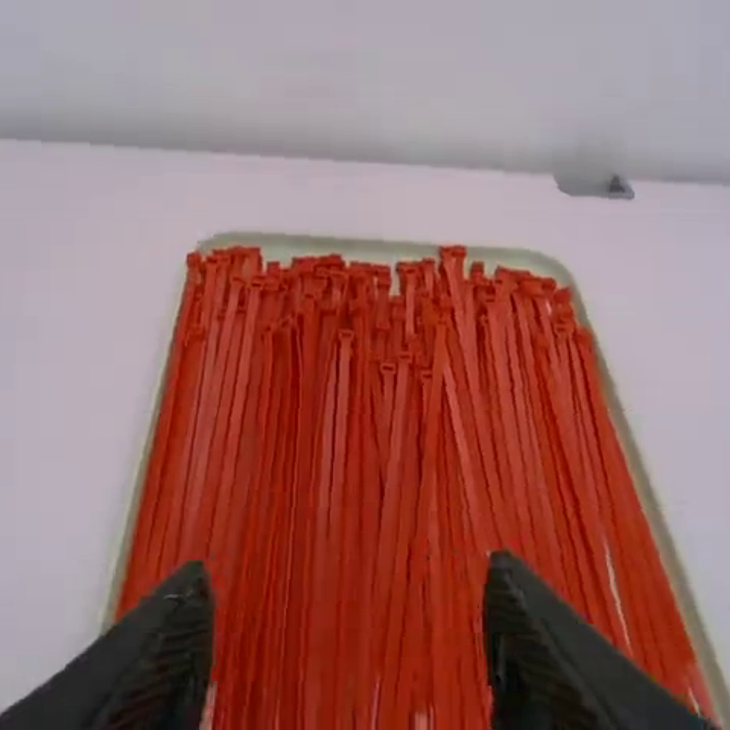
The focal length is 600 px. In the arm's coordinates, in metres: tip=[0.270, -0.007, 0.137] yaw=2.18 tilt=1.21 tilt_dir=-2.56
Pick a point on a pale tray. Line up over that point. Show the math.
Pale tray: at (154, 403)
Going straight down, the gripper lands: below the picture
Error right in the picture ~ -0.092 m
Error up in the picture ~ 0.164 m
Picture right, in the arm's axes = (cos(yaw), sin(yaw)) = (cos(2.18), sin(2.18)) = (-0.572, 0.820)
Picture up, in the arm's axes = (-sin(yaw), cos(yaw)) = (-0.820, -0.572)
Move = error right * picture right + error up * picture up = -0.092 * (-0.572, 0.820) + 0.164 * (-0.820, -0.572) = (-0.082, -0.169) m
Target = tip + move = (0.270, -0.007) + (-0.082, -0.169) = (0.188, -0.176) m
Length of the move = sqrt((-0.082)**2 + (-0.169)**2) = 0.188 m
Already lined up (within 0.02 m)? 0.188 >= 0.02, so no
